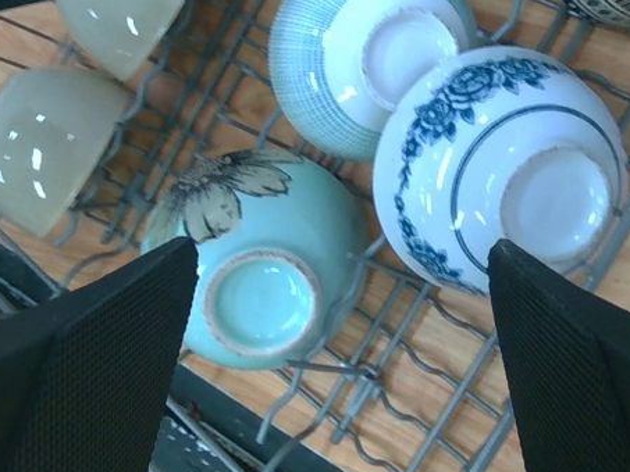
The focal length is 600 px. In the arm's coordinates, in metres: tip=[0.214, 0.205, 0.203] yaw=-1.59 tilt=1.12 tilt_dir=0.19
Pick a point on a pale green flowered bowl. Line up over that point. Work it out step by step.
Pale green flowered bowl: pixel (264, 211)
Spot straight below the gripper: (453, 273)
Gap right in the picture ≈ -0.085 m
Gap up in the picture ≈ 0.028 m
Picture right, in the arm's axes = (cos(yaw), sin(yaw)) = (cos(-1.59), sin(-1.59)) = (-0.019, -1.000)
Picture up, in the arm's axes = (-sin(yaw), cos(yaw)) = (1.000, -0.019)
Move = gap right × picture right + gap up × picture up = -0.085 × (-0.019, -1.000) + 0.028 × (1.000, -0.019) = (0.030, 0.084) m
New position = tip + move = (0.214, 0.205) + (0.030, 0.084) = (0.244, 0.289) m
Length of the move = √(0.030² + 0.084²) = 0.089 m
Already lined up (within 0.02 m)? 0.089 ≥ 0.02, so no
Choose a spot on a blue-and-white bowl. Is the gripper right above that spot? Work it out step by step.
Blue-and-white bowl: pixel (376, 20)
Spot straight below the gripper: (453, 273)
Gap right in the picture ≈ -0.027 m
Gap up in the picture ≈ 0.110 m
Picture right, in the arm's axes = (cos(yaw), sin(yaw)) = (cos(-1.59), sin(-1.59)) = (-0.019, -1.000)
Picture up, in the arm's axes = (-sin(yaw), cos(yaw)) = (1.000, -0.019)
Move = gap right × picture right + gap up × picture up = -0.027 × (-0.019, -1.000) + 0.110 × (1.000, -0.019) = (0.111, 0.025) m
New position = tip + move = (0.214, 0.205) + (0.111, 0.025) = (0.325, 0.230) m
Length of the move = √(0.111² + 0.025²) = 0.114 m
Lined up (within 0.02 m)? 0.114 ≥ 0.02, so no
